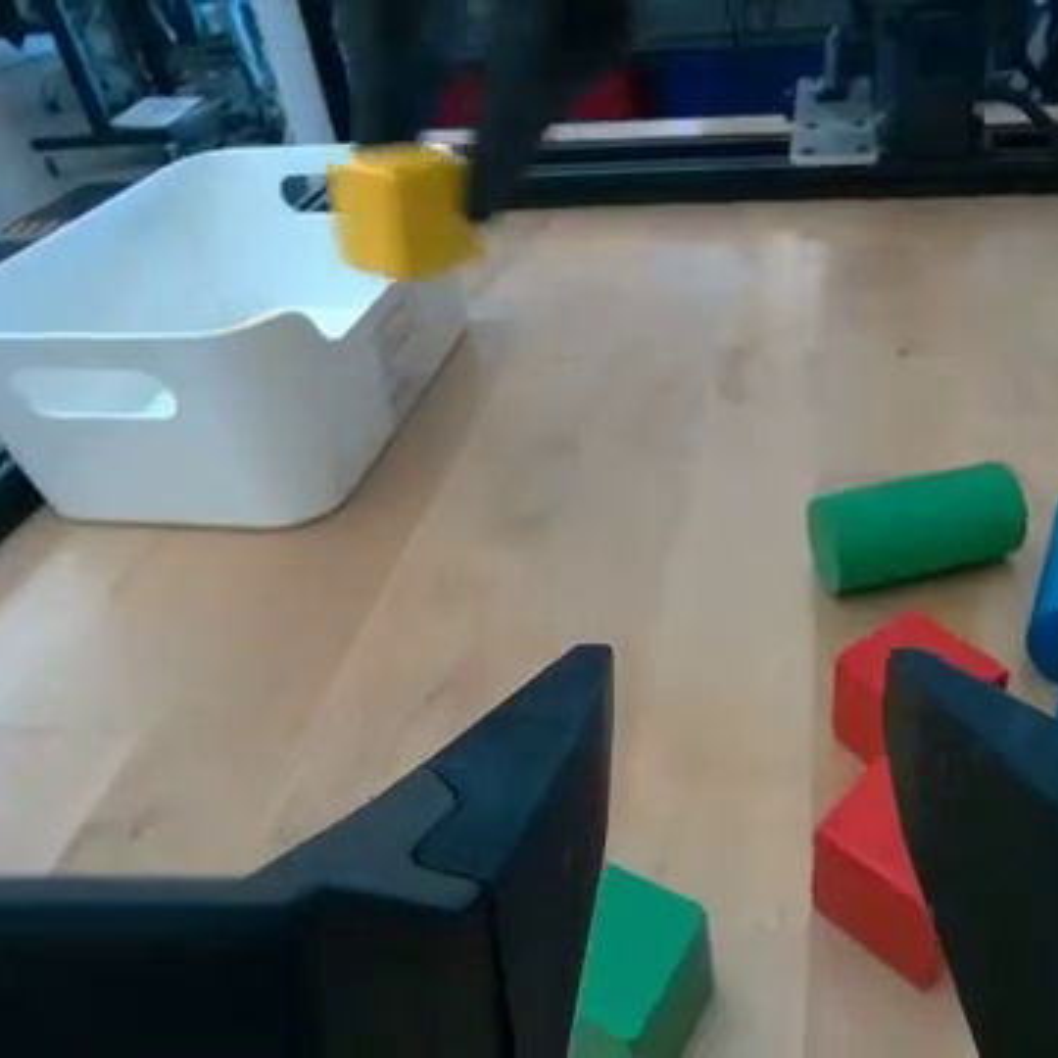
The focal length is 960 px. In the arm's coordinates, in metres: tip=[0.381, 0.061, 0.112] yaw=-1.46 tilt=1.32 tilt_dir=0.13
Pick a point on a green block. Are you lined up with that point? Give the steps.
Green block: pixel (645, 988)
Going straight down, the gripper lands: below the picture
Offset right in the picture: about -0.020 m
Offset up in the picture: about 0.015 m
Picture right, in the arm's axes = (cos(yaw), sin(yaw)) = (cos(-1.46), sin(-1.46)) = (0.111, -0.994)
Picture up, in the arm's axes = (-sin(yaw), cos(yaw)) = (0.994, 0.111)
Move = offset right * picture right + offset up * picture up = -0.020 * (0.111, -0.994) + 0.015 * (0.994, 0.111) = (0.013, 0.022) m
Goal = tip + move = (0.381, 0.061) + (0.013, 0.022) = (0.394, 0.083) m
Distance to move = sqrt(0.013^2 + 0.022^2) = 0.026 m
Lined up (within 0.02 m)? 0.026 >= 0.02, so no
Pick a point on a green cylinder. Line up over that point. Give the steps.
Green cylinder: pixel (912, 527)
Going straight down, the gripper lands: below the picture
Offset right in the picture: about 0.057 m
Offset up in the picture: about 0.153 m
Picture right, in the arm's axes = (cos(yaw), sin(yaw)) = (cos(-1.46), sin(-1.46)) = (0.111, -0.994)
Picture up, in the arm's axes = (-sin(yaw), cos(yaw)) = (0.994, 0.111)
Move = offset right * picture right + offset up * picture up = 0.057 * (0.111, -0.994) + 0.153 * (0.994, 0.111) = (0.158, -0.040) m
Goal = tip + move = (0.381, 0.061) + (0.158, -0.040) = (0.539, 0.021) m
Distance to move = sqrt(0.158^2 + (-0.040)^2) = 0.163 m
Lined up before the move (within 0.02 m)? 0.163 >= 0.02, so no
